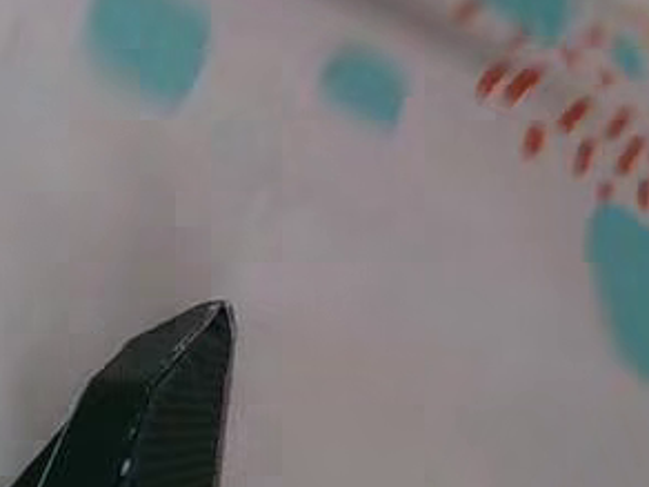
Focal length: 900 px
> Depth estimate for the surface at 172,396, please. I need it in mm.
89
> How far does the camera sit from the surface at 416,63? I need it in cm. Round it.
15
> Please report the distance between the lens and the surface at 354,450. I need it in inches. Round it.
4
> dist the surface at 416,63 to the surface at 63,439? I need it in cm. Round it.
9
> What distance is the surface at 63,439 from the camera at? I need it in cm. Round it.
8
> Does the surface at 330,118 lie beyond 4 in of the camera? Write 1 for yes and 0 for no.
1
